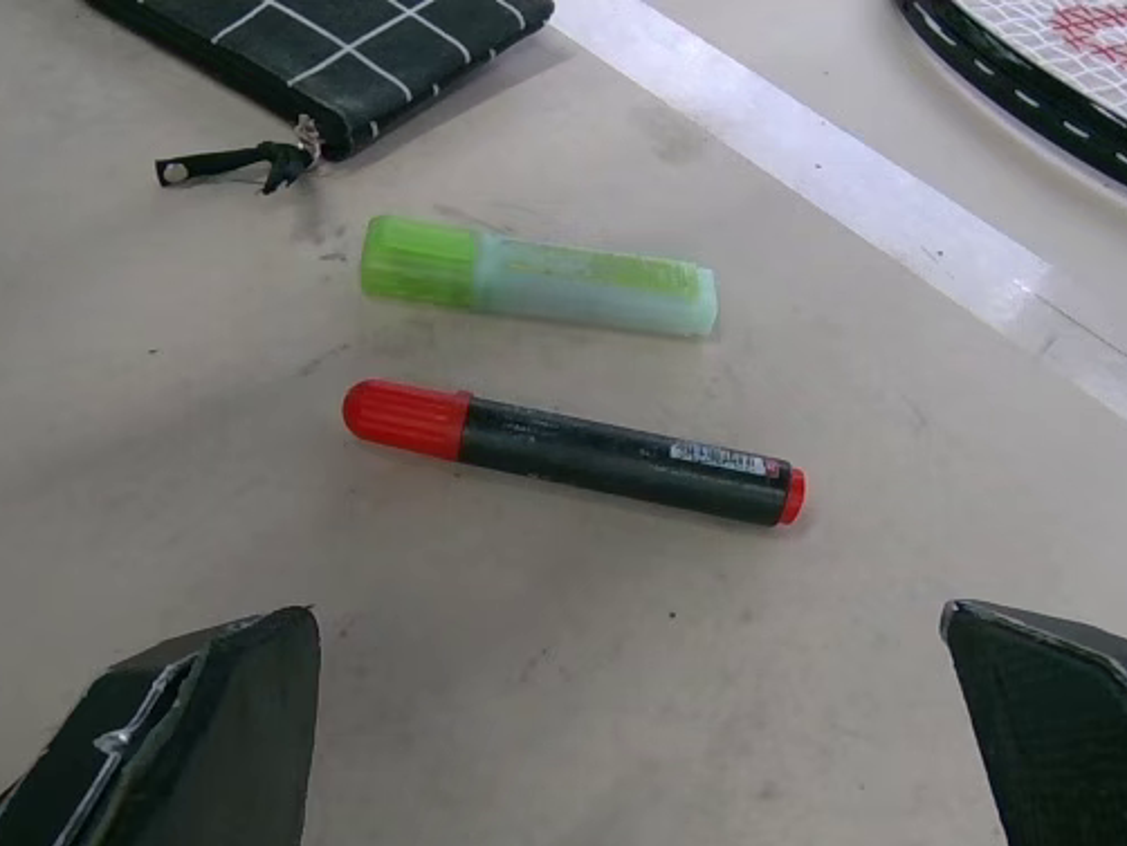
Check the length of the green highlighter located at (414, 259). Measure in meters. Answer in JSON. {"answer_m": 0.097}
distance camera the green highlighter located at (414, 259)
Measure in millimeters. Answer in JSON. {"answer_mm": 245}
